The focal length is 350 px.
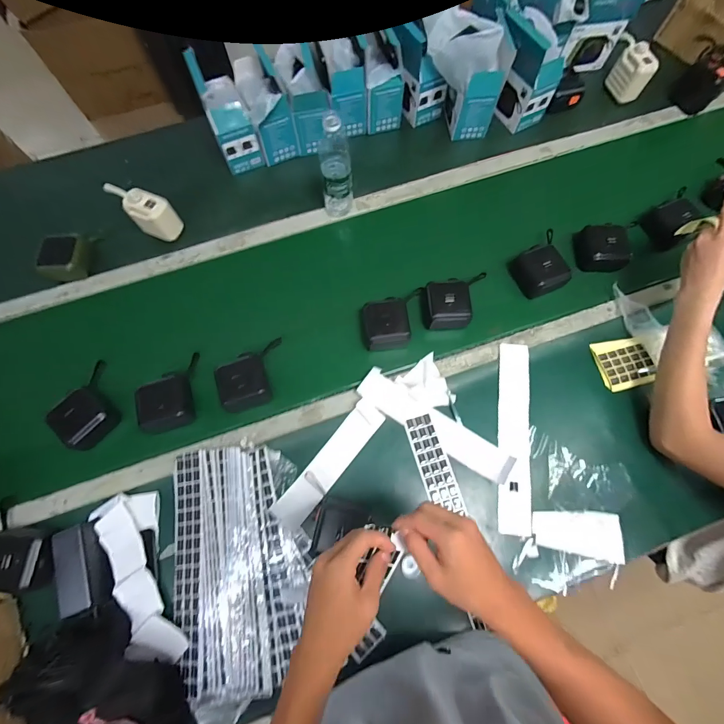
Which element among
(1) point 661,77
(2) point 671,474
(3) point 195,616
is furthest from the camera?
(1) point 661,77

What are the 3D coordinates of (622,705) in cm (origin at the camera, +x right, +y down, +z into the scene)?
(22.5, 29.6, 30.5)

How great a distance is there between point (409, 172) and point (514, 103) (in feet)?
0.933

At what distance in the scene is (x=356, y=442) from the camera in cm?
65.5

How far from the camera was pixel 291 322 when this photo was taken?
86.0 cm

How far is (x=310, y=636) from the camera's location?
341mm

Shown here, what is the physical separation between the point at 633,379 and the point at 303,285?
729mm

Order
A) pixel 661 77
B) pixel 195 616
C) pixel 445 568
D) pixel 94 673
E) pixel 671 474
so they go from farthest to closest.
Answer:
1. pixel 661 77
2. pixel 671 474
3. pixel 195 616
4. pixel 94 673
5. pixel 445 568

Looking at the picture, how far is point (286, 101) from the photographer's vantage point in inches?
29.86

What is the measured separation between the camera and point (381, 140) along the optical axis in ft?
3.029

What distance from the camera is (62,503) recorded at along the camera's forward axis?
0.641 m

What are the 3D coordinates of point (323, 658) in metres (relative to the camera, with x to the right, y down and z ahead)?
(-0.036, 0.279, 0.332)

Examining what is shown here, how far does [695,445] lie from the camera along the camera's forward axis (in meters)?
0.570

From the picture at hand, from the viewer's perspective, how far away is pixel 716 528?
0.671m

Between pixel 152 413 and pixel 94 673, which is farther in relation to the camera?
pixel 152 413

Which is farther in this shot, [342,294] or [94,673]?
[342,294]

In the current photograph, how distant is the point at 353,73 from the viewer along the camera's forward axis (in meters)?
0.767

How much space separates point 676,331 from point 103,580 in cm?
104.7

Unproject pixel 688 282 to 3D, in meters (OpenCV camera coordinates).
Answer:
(0.552, -0.135, 0.598)

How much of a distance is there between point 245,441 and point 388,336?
33.5 centimetres

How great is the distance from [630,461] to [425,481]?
37.5 cm

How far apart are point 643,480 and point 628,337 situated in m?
0.277

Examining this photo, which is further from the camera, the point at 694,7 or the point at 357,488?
the point at 694,7
